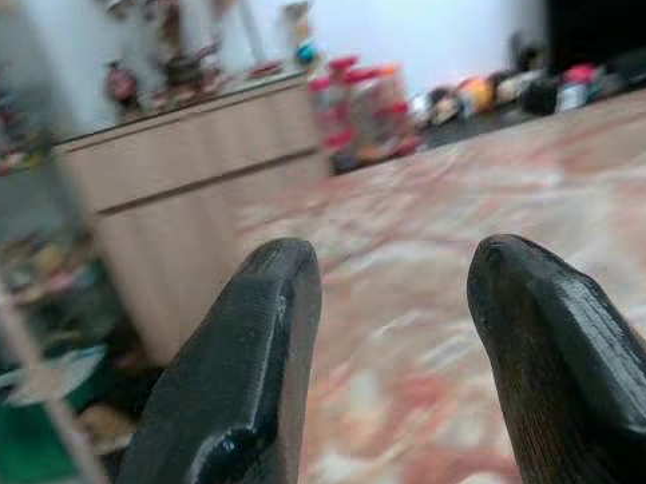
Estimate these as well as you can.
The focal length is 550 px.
Measured from the camera, pixel <641, 301> is eighteen inches away.
The camera is separated from pixel <429, 353> by nineteen inches.
The camera is separated from pixel <523, 217> by twenty-six inches.
The estimated depth of pixel <504, 195> from the camera is thirty inches.
Taking depth into account, pixel <285, 317> and pixel <241, 223> are thirty-four inches apart.
The camera sees pixel <241, 223> at a depth of thirty-six inches.
